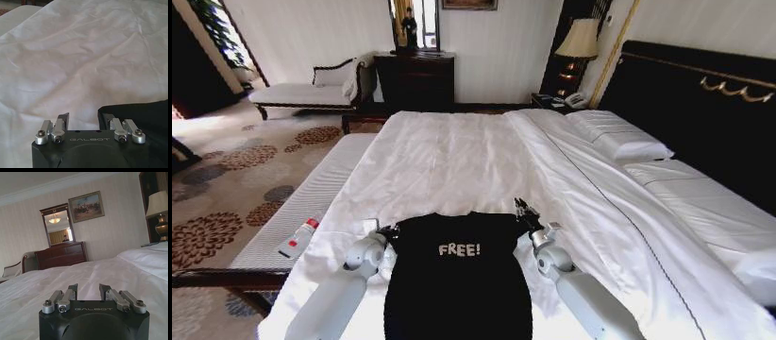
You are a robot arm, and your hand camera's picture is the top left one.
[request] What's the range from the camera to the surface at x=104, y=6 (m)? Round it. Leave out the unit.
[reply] 0.90
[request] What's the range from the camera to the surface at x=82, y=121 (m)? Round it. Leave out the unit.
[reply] 0.25
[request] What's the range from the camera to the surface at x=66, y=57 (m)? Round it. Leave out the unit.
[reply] 0.39
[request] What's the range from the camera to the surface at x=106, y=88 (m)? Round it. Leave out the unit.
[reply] 0.32
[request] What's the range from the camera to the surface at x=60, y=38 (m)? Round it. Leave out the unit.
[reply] 0.47
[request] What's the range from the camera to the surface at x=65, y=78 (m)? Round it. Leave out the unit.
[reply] 0.33
